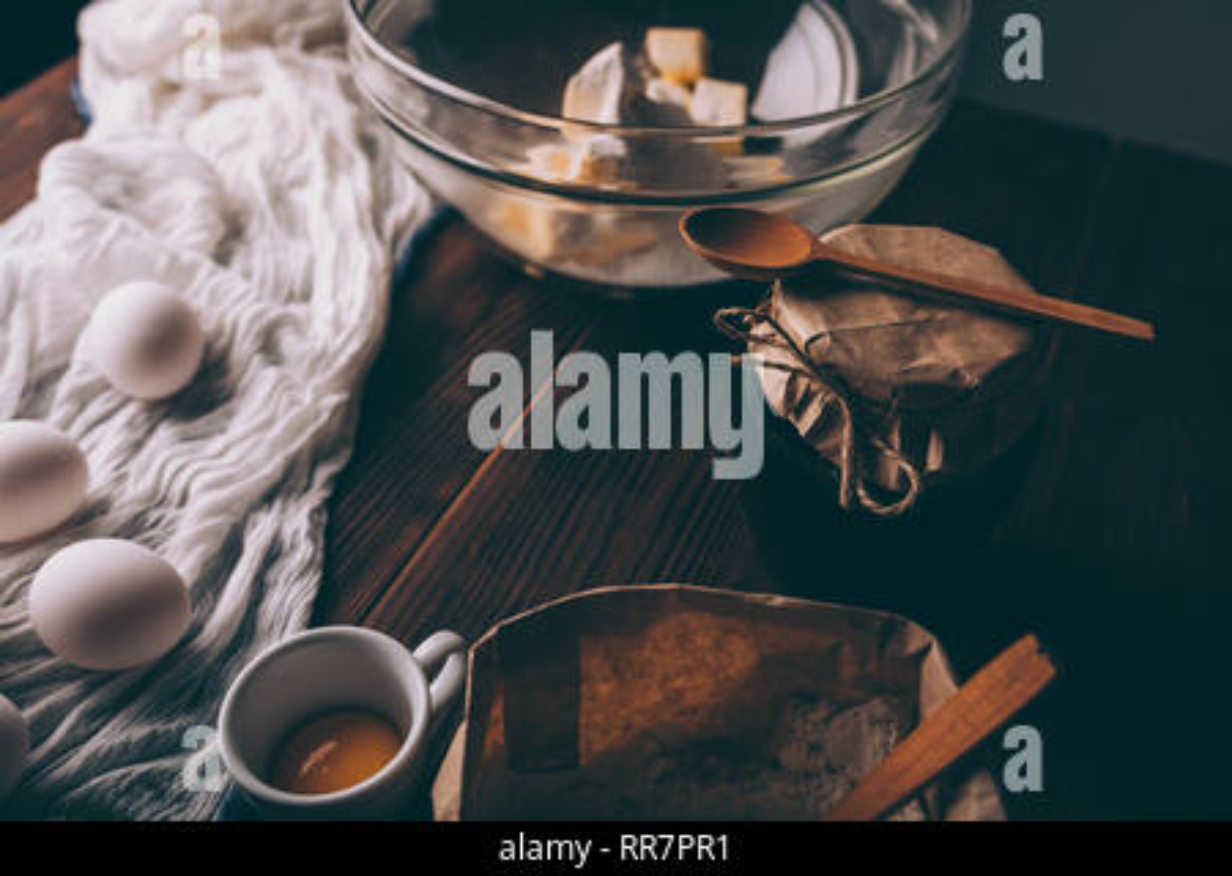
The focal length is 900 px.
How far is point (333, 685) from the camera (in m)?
0.426
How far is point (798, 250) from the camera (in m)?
0.450
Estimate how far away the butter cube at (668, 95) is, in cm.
68.8
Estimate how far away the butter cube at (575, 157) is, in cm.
56.5
